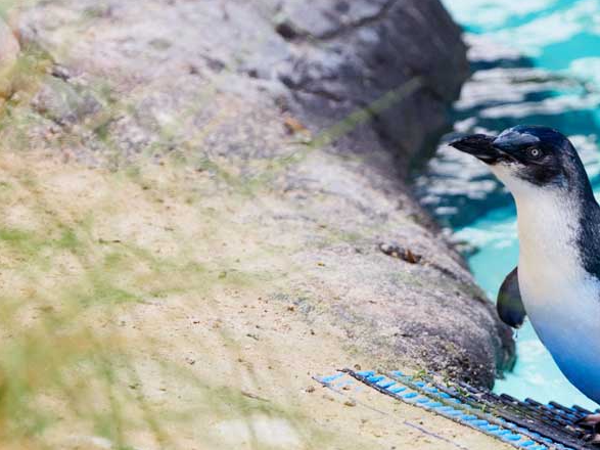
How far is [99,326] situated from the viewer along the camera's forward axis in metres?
3.09

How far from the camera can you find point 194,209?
449 cm

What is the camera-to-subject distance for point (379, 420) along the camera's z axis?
314cm

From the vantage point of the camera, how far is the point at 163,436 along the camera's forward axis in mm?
2047

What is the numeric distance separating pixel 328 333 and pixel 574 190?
83cm

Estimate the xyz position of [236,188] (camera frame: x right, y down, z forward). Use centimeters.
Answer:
(-23, -13, 473)

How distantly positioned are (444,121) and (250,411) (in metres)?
4.50

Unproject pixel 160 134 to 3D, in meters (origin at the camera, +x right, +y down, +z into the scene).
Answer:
(-0.55, -0.36, 5.10)

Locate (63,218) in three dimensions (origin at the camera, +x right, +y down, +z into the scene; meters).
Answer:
(-0.67, -0.02, 3.65)

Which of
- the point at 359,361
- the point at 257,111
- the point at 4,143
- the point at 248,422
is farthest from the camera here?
the point at 257,111

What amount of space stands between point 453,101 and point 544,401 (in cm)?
317

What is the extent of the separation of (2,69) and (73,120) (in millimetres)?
2577

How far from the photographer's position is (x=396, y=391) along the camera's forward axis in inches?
132

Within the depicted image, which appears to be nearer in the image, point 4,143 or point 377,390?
point 377,390

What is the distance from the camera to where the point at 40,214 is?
8.03 ft

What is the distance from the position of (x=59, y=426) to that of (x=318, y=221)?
2.23 m

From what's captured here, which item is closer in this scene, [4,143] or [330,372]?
[330,372]

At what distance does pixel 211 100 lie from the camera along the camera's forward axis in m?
5.56

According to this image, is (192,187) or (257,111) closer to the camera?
(192,187)

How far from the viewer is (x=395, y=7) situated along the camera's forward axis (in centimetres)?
724

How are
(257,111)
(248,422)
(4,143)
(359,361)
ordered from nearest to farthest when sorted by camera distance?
(248,422) < (359,361) < (4,143) < (257,111)

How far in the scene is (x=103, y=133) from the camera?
2352 mm

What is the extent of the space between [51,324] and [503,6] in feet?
24.5
